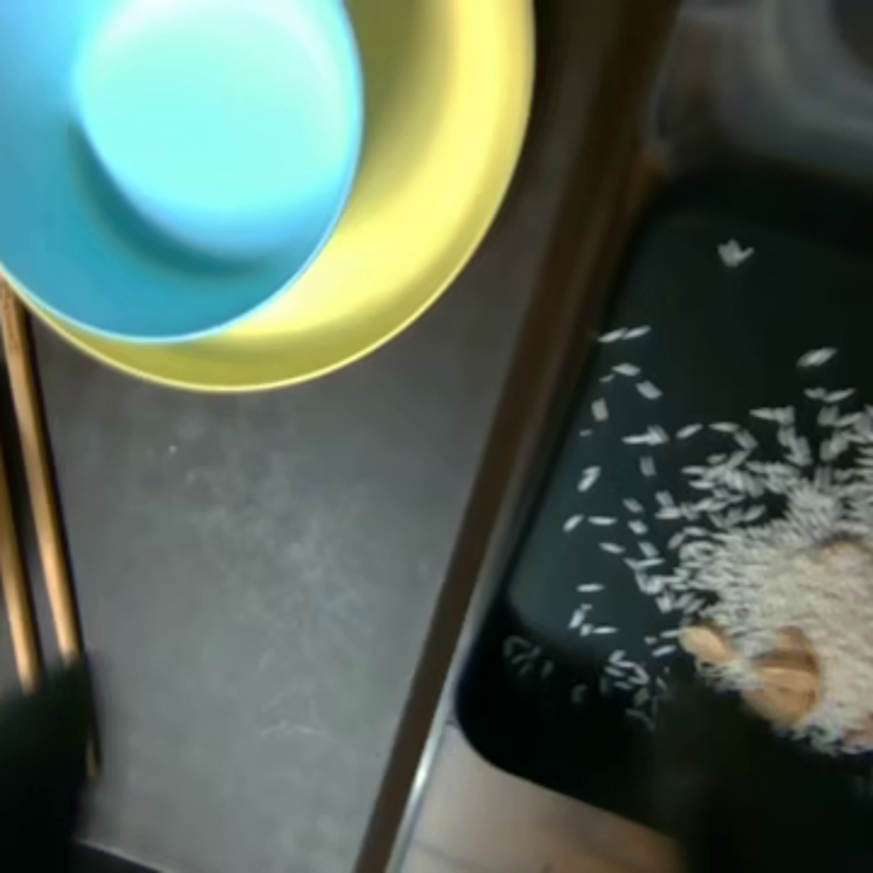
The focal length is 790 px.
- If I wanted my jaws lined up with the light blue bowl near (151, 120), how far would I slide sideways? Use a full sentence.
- The lateral move that lines the hand up with the light blue bowl is 7.2 cm left.
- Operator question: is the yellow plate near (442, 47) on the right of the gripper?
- yes
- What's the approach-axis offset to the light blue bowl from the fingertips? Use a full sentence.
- The approach depth from the fingertips to the light blue bowl is about 20.0 cm.
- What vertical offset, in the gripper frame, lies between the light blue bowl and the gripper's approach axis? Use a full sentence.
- The up/down move of the end effector in its own frame that lines it up with the light blue bowl is 5.8 cm up.
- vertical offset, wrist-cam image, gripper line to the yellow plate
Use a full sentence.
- In the end effector frame, the vertical misalignment between the approach axis and the yellow plate is 7.9 cm up.
